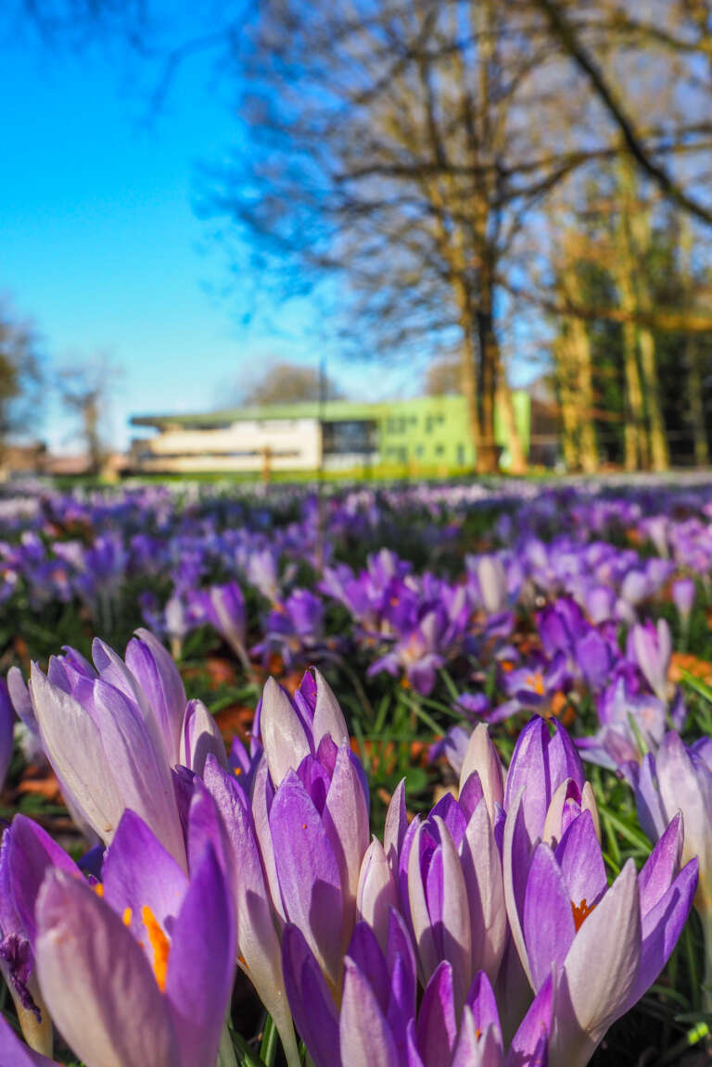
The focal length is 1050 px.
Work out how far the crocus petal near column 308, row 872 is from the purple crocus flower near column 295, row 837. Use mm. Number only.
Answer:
8
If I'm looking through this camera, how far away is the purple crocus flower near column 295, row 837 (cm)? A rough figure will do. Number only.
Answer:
21
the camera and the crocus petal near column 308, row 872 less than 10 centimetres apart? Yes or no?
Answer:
no
